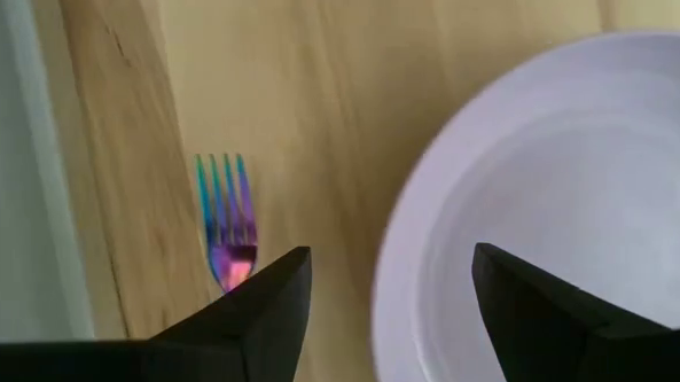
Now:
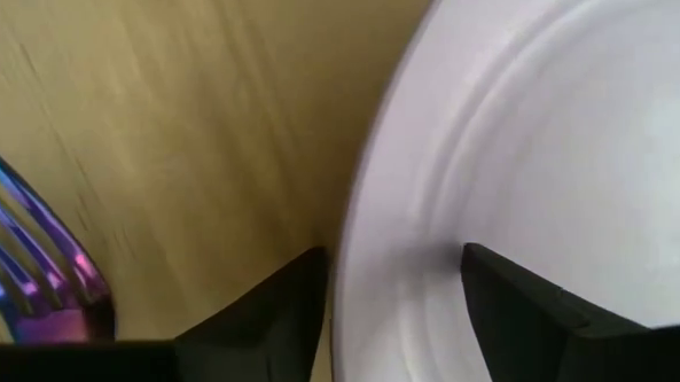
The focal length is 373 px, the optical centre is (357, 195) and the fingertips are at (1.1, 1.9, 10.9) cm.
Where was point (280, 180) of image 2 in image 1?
[350, 171]
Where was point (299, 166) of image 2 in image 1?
[363, 167]
